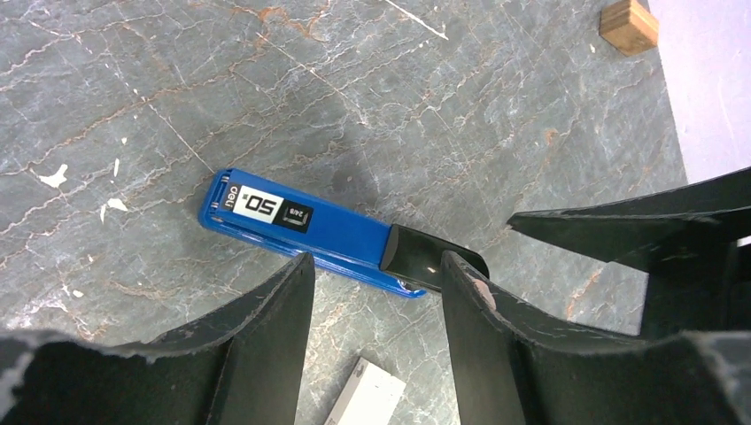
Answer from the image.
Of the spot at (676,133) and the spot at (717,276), the spot at (676,133) is lower.
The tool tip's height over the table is 9 cm.
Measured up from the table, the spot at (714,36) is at 4 cm.
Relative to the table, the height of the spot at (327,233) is 4 cm.
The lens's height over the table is 21 cm.
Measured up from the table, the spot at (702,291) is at 15 cm.
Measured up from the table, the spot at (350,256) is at 5 cm.
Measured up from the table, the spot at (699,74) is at 2 cm.
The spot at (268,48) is 0 cm above the table.
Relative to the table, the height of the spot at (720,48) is 4 cm.
